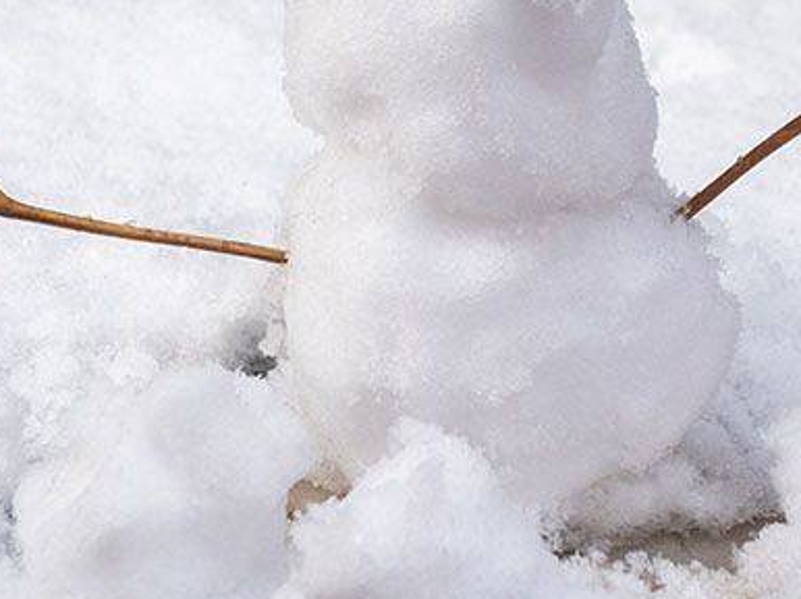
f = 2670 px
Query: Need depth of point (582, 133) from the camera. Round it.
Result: It's 57 centimeters away.
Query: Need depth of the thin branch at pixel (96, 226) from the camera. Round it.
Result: It's 60 centimeters away.
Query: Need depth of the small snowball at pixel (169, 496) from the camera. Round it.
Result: It's 55 centimeters away.
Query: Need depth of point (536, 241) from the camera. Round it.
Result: It's 58 centimeters away.
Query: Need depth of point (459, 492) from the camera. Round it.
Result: It's 55 centimeters away.
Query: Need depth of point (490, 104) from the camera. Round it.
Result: It's 56 centimeters away.
